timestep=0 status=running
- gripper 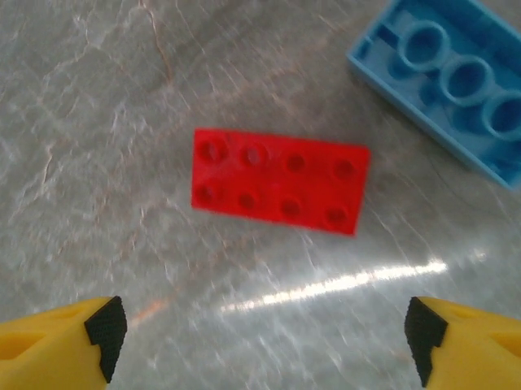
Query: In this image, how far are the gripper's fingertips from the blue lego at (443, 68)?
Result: 89 mm
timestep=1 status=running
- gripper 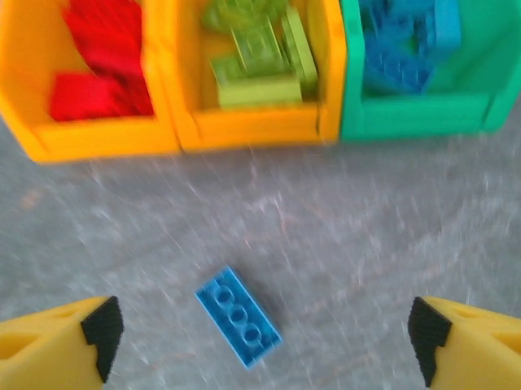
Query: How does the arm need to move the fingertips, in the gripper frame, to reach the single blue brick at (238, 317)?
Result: 18 mm to the left, 105 mm down, 94 mm forward
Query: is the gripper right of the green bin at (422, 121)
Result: Nope
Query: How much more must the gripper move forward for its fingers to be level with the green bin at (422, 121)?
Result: 162 mm
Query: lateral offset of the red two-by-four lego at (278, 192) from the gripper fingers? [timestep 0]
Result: 5 mm to the right
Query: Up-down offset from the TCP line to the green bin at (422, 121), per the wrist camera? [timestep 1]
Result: 18 mm up
